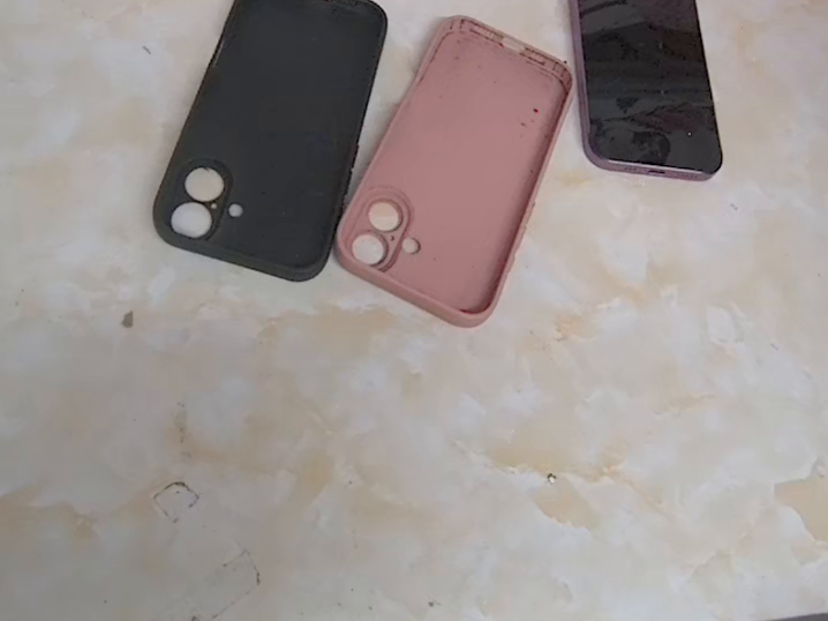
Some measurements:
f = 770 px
**If you pull the phone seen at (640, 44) toward the centre of the photo, on which side of it are you, left or right?**
left

**If this photo were cut into a left photo and a right photo, which one, left or right, would the phone mostly fit into?**
right

